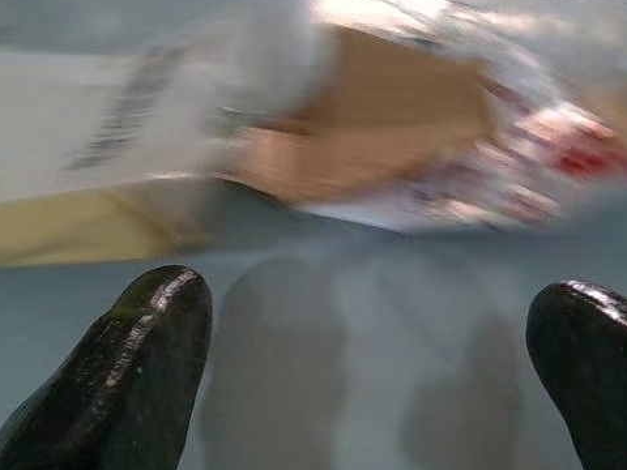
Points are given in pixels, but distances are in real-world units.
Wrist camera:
(1) Compute the norm of the vector from the point at 291,367 to the point at 274,257.
Solution: Just about 3.0 centimetres.
(2) Is the point at 289,436 nearer to the point the photo was taken from than the point at 274,257?
Solution: yes
(3) State how much farther from the camera the point at 523,230 is than the point at 436,464.
Solution: Around 3.1 centimetres deeper.
(4) Give me the range from the camera to the point at 291,367.
Solution: 11.4 centimetres.
(5) Estimate how far from the lens the point at 457,216 is.
Solution: Looks like 12.7 centimetres.
